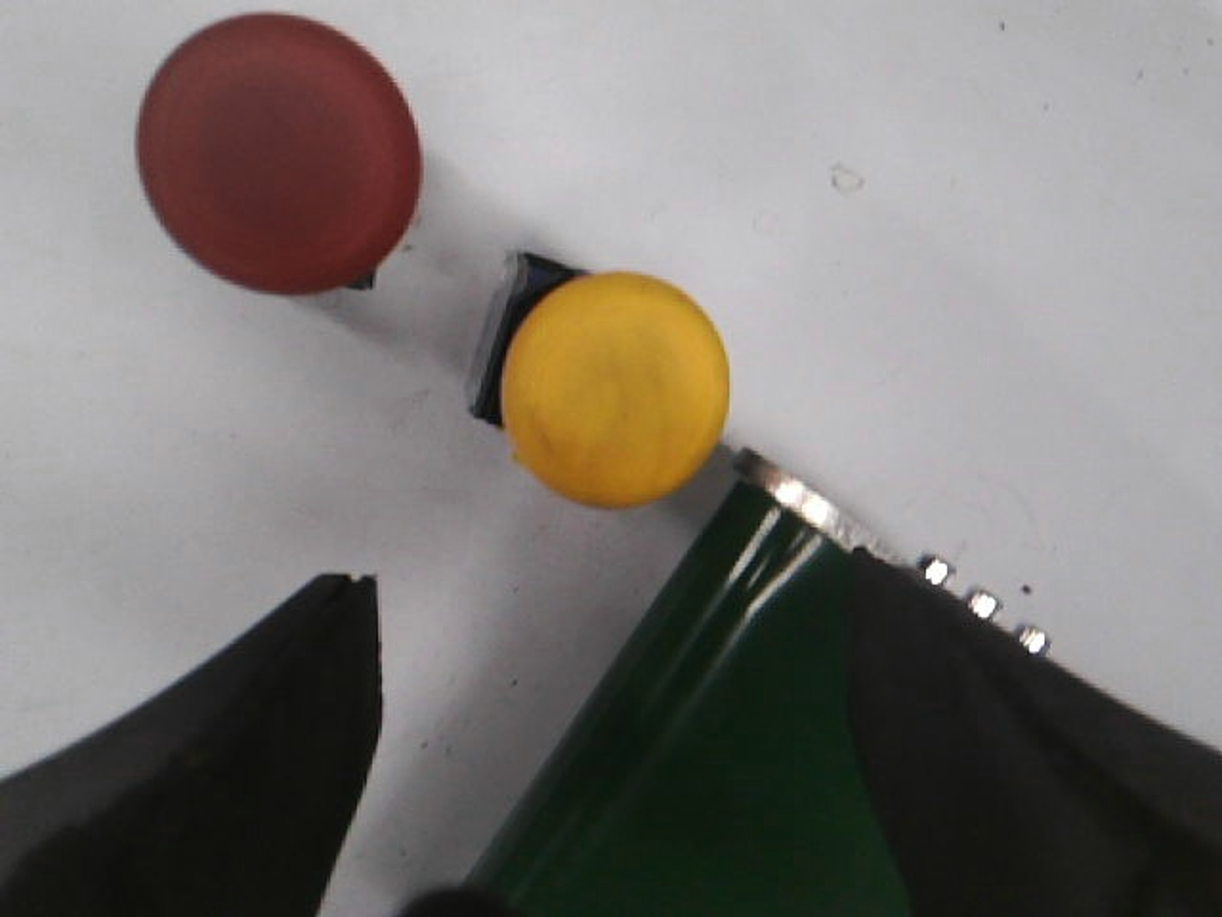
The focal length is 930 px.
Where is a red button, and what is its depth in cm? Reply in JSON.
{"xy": [277, 142], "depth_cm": 13.4}
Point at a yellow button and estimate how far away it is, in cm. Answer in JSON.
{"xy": [617, 367], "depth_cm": 15.1}
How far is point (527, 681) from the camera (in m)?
0.236
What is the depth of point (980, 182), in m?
0.245
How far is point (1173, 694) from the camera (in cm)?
28.6
